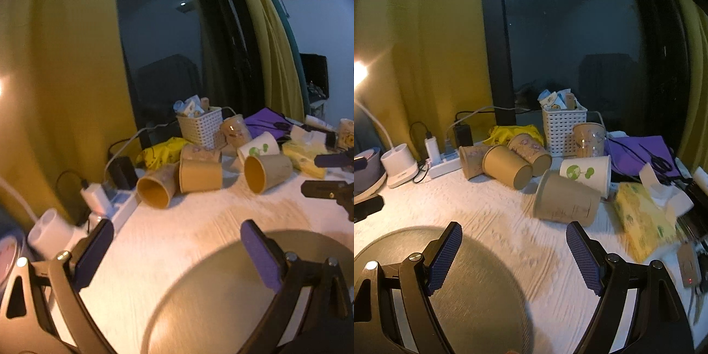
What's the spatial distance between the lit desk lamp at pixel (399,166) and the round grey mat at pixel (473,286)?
~0.383 m

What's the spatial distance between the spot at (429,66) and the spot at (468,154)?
~0.249 m

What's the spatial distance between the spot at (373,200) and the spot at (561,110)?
~0.376 m

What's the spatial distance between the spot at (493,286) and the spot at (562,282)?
~0.080 m

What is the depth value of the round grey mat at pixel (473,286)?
~0.159 m

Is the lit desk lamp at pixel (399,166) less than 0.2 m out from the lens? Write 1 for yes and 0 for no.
0

